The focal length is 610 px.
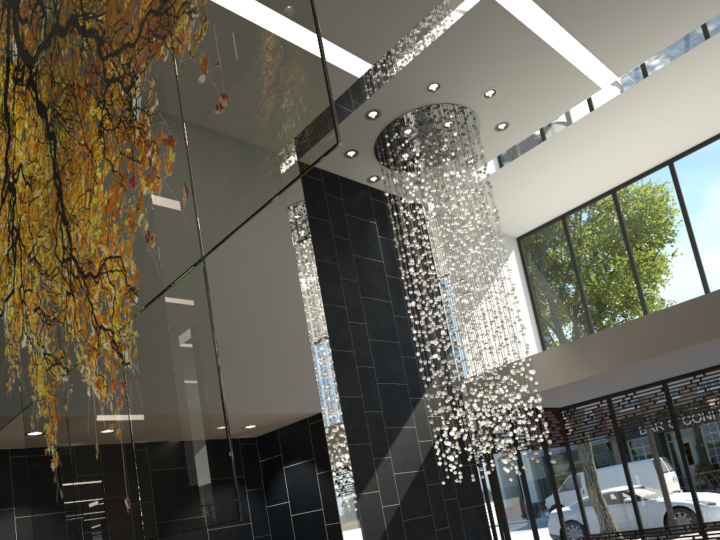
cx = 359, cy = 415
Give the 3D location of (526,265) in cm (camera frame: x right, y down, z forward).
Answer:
(294, -264, 1067)

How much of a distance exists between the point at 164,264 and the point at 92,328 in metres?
0.46

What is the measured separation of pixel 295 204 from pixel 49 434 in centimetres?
570

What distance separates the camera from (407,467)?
736 centimetres

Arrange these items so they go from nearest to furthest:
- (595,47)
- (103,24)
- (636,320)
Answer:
(103,24) → (595,47) → (636,320)

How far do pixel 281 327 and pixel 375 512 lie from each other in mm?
2300

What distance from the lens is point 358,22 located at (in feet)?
17.9

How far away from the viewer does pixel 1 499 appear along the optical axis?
5480 millimetres

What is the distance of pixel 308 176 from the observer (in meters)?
7.41

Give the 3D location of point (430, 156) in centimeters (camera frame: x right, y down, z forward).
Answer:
(84, -307, 717)

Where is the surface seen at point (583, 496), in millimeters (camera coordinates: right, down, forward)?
(3685, 1335, 9977)

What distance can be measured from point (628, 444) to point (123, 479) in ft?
30.2

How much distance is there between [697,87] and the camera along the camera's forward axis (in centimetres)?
732

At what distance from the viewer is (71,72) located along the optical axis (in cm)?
185

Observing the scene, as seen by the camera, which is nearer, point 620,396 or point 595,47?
point 595,47

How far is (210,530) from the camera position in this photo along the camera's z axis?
268 inches

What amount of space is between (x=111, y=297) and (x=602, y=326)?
9.33 m

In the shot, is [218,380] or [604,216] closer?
[218,380]

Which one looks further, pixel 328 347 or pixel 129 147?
pixel 328 347

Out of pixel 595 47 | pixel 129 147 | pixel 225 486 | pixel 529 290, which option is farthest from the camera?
pixel 529 290

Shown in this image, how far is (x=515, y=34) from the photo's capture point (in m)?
5.93

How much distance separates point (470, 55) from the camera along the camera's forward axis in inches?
241

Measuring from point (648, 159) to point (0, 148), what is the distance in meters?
8.95
